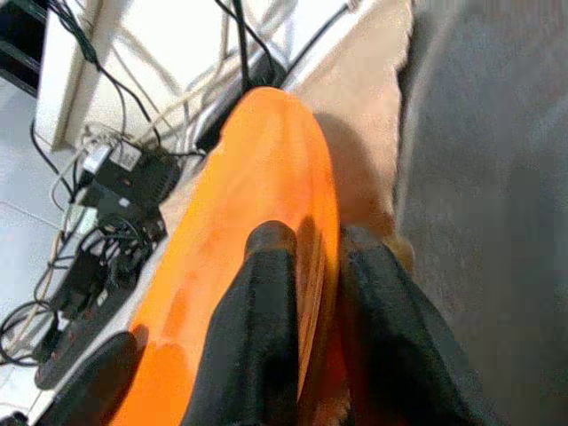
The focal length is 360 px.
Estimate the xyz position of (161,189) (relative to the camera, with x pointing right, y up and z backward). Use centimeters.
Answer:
(-19.8, 3.1, -56.7)

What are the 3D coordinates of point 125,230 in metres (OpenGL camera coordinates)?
(-0.217, -0.029, -0.481)

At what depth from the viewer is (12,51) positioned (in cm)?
54.5

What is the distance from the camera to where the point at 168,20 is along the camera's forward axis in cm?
40.1

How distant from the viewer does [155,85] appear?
1.620ft

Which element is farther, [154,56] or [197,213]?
[154,56]

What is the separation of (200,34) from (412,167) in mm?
346

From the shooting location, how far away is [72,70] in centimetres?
48.7

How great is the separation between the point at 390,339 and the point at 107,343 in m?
0.249

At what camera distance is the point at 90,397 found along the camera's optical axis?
8.70 inches

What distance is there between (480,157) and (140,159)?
514 mm

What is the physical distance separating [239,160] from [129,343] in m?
0.158

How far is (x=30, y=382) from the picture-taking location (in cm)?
57.1

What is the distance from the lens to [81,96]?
0.574 m

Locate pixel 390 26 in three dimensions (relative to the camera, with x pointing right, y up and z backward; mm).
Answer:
(62, 106, -204)

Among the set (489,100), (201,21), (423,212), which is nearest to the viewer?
(423,212)

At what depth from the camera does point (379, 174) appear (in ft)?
0.466

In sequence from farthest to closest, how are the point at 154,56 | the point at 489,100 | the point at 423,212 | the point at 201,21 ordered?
the point at 154,56 > the point at 201,21 > the point at 489,100 > the point at 423,212

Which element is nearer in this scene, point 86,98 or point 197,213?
point 197,213

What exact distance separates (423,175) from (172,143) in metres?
0.493

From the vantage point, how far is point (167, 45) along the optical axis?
43.1cm

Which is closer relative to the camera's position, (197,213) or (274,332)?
(274,332)

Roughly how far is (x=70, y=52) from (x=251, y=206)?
0.416m
